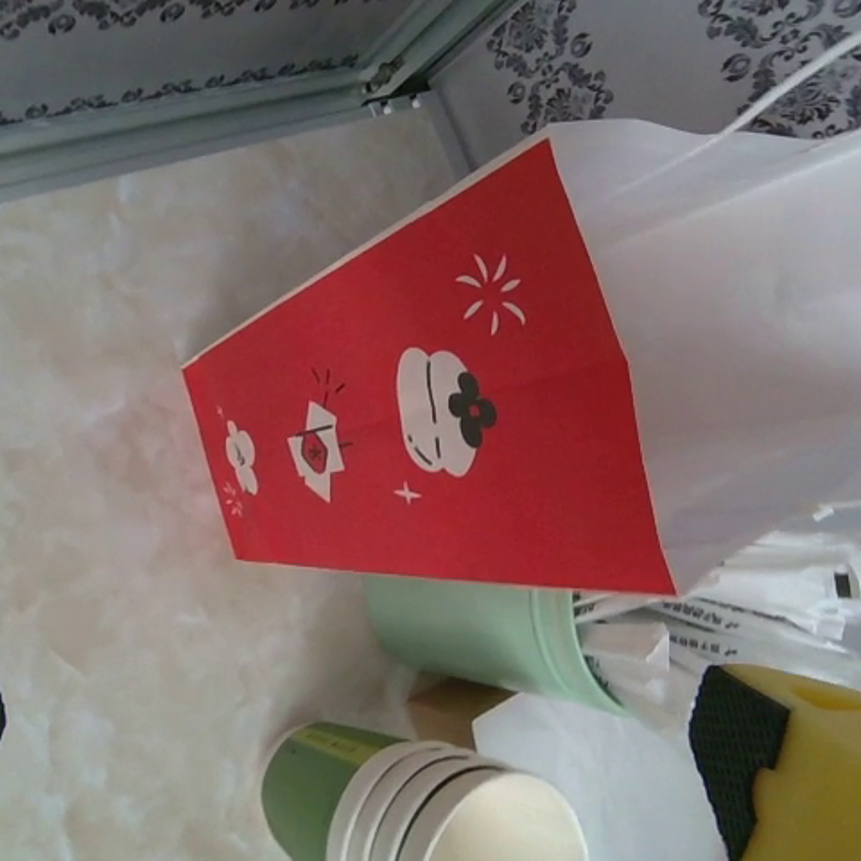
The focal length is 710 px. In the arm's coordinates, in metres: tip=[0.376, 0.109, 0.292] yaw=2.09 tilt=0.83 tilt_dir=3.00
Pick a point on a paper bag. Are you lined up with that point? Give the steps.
Paper bag: at (578, 384)
Spot straight below the gripper: (7, 596)
Gap right in the image ≈ 0.083 m
Gap up in the image ≈ 0.059 m
Image right, in the arm's axes = (cos(yaw), sin(yaw)) = (cos(2.09), sin(2.09)) = (-0.496, 0.868)
Image up, in the arm's axes = (-sin(yaw), cos(yaw)) = (-0.868, -0.496)
Move = gap right × image right + gap up × image up = 0.083 × (-0.496, 0.868) + 0.059 × (-0.868, -0.496) = (-0.092, 0.043) m
New position = tip + move = (0.376, 0.109) + (-0.092, 0.043) = (0.284, 0.152) m
Length of the move = √((-0.092)² + 0.043²) = 0.102 m
Lined up (within 0.02 m)? 0.102 ≥ 0.02, so no
